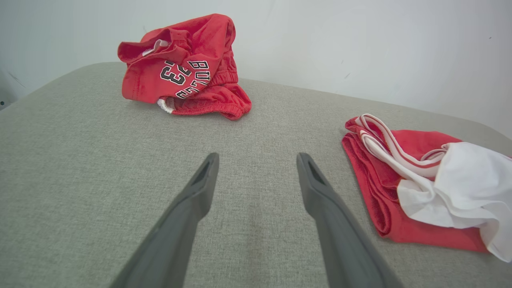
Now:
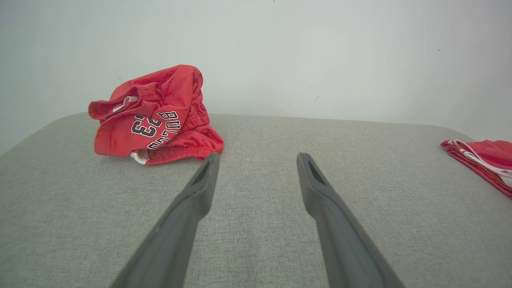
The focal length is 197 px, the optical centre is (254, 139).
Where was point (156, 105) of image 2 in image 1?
[186, 53]
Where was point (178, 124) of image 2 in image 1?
[208, 75]
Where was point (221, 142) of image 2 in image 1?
[248, 103]
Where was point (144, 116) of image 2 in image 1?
[174, 63]
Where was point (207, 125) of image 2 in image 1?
[235, 84]
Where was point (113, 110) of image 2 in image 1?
[143, 54]
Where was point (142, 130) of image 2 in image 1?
[171, 77]
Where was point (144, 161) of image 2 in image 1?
[170, 109]
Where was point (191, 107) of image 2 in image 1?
[222, 60]
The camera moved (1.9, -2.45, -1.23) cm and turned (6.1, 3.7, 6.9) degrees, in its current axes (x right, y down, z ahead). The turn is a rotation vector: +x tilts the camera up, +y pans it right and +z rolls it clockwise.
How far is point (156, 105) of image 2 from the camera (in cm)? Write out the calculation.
Match in image 1: (186, 53)
Lens distortion: small
With the camera's turn undone = (186, 53) rotated by (-6.1, -3.7, -6.9) degrees = (166, 84)
Parallax in y = 84 - 105 = -21 px
Pixels from centre = 84 - 139 = -55 px
Depth = (focal length · move down - pixels from centre · move ahead) / parallax = (197 · (-2.45) - (-55) · (-1.23)) / (-21) = (-482.65 - 67.65) / (-21) = -550.3 / (-21) = 26.2 cm
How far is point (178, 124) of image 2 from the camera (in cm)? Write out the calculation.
Match in image 1: (208, 75)
Lens distortion: small
With the camera's turn undone = (208, 75) rotated by (-6.1, -3.7, -6.9) degrees = (190, 103)
Parallax in y = 103 - 124 = -21 px
Pixels from centre = 103 - 139 = -36 px
Depth = (focal length · move down - pixels from centre · move ahead) / parallax = (197 · (-2.45) - (-36) · (-1.23)) / (-21) = (-482.65 - 44.28) / (-21) = -526.93 / (-21) = 25.1 cm
